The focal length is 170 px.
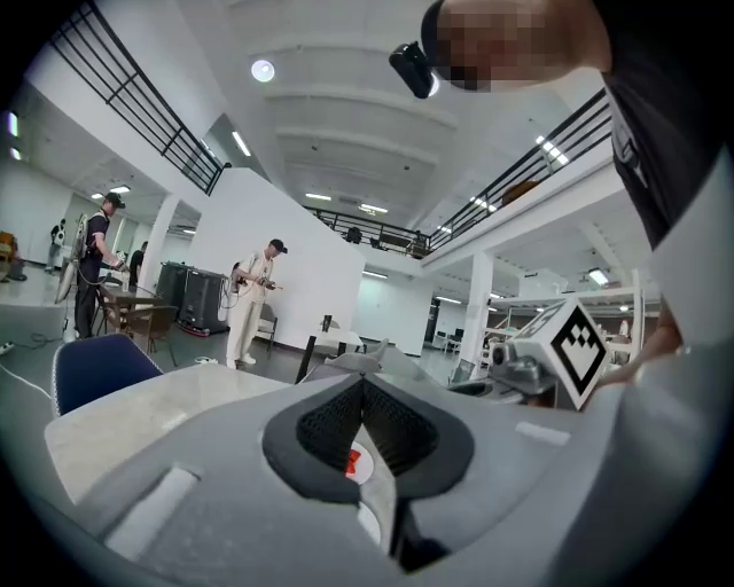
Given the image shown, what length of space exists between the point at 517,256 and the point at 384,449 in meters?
3.890

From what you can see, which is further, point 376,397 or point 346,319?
point 346,319

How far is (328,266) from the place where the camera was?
3.001 meters

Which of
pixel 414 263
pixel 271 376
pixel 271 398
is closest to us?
pixel 271 398

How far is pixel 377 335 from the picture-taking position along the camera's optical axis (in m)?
5.062

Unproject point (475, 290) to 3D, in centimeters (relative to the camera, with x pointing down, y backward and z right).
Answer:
(-2.8, -244.0, 172.0)

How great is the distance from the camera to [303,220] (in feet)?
9.782

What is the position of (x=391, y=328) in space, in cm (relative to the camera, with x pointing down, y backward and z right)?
(109.1, -511.3, 79.4)

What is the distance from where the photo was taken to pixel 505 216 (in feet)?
6.170

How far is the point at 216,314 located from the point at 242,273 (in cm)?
136.8

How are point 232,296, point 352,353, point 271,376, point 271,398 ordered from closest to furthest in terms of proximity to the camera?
point 271,398 < point 352,353 < point 271,376 < point 232,296

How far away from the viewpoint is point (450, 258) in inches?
134.50

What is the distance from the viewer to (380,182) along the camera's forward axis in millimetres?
5211

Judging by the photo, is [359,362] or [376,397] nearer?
[376,397]

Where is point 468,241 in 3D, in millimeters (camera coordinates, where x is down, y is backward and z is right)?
(-929, -2804, 1872)

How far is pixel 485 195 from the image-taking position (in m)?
2.633

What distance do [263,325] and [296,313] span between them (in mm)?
578

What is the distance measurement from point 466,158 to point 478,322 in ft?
13.338

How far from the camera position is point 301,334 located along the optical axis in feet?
9.222

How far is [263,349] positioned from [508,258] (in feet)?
15.939

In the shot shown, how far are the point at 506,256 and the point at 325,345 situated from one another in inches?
140.52

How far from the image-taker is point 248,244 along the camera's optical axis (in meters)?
2.769

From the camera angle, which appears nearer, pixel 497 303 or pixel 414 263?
pixel 497 303
